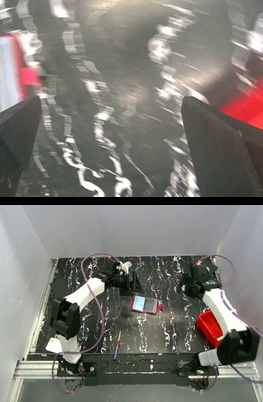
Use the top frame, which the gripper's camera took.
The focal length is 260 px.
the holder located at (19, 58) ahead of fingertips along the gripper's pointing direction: 13.1 cm.
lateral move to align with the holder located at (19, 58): Left by 10.8 cm.
